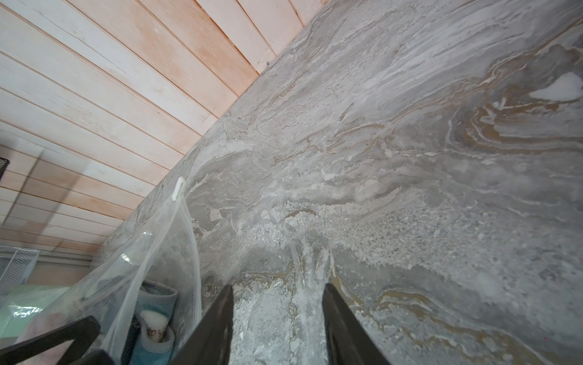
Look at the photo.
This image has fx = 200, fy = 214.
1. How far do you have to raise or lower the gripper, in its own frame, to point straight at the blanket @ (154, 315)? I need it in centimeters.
18.3cm down
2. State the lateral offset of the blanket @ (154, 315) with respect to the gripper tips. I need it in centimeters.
16.7cm to the left
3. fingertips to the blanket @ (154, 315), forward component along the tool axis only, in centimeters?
about 10.3cm
